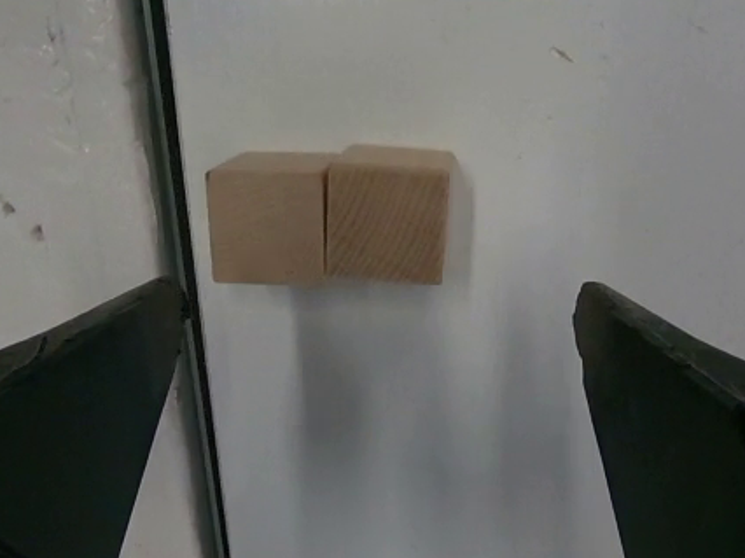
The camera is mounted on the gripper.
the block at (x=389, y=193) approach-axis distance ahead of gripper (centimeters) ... 3.1
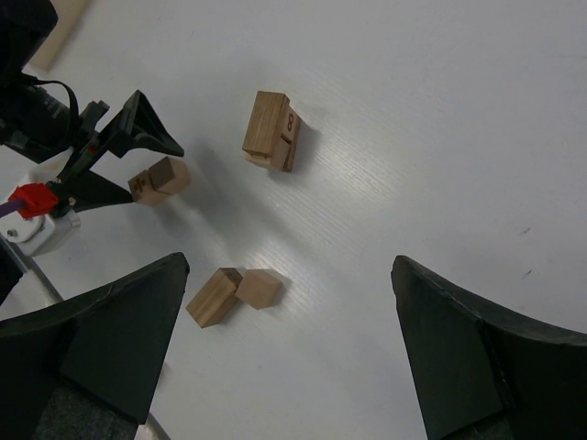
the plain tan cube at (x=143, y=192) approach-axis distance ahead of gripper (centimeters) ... 20.5
